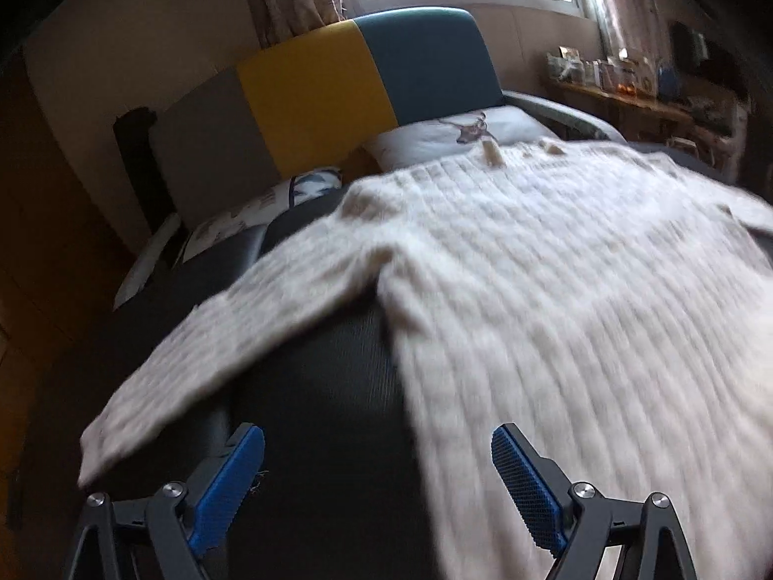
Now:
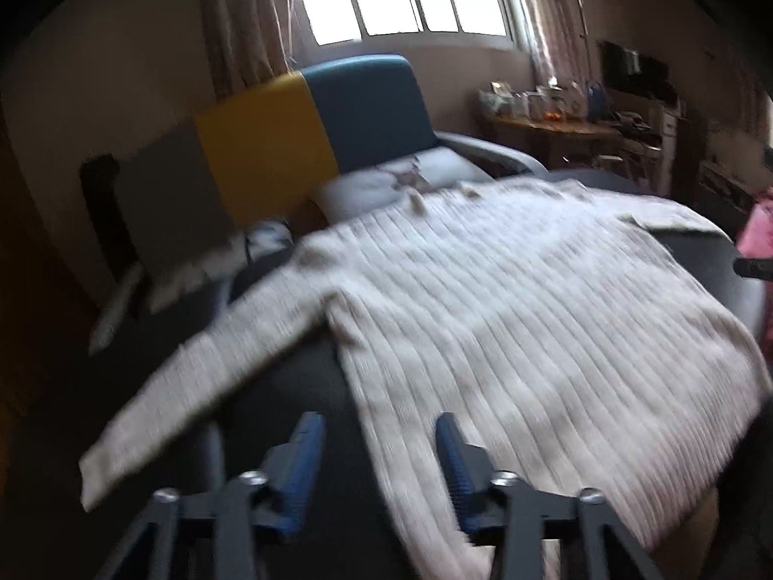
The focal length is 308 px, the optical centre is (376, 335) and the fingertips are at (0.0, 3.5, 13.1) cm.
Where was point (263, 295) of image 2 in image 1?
[297, 249]
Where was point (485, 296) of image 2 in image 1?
[589, 276]
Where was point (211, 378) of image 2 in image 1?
[219, 352]
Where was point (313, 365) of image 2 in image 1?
[351, 348]
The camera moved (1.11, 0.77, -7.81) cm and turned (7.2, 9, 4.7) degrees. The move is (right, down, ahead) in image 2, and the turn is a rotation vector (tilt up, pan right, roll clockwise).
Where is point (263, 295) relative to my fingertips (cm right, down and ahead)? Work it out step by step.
Same point in image 1: (297, 249)
Lens distortion: too large to triangulate
Depth by eye ≈ 33.8 cm
Right of the camera ≈ -13.2 cm
Down from the camera ≈ -4.6 cm
Offset = (right, down, depth) - fingertips = (-13.2, -4.6, 33.8) - (0.0, 3.5, 13.1) = (-13.2, -8.1, 20.7) cm
If I closed now, would that point be between the fingertips? no
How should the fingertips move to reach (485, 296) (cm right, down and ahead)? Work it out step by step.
Same point in image 1: (589, 276)
Lens distortion: too large to triangulate
Depth by eye ≈ 27.3 cm
Right of the camera ≈ 10.2 cm
Down from the camera ≈ -3.6 cm
Offset = (right, down, depth) - fingertips = (10.2, -3.6, 27.3) - (0.0, 3.5, 13.1) = (10.2, -7.1, 14.2) cm
If I closed now, would that point be between the fingertips? no
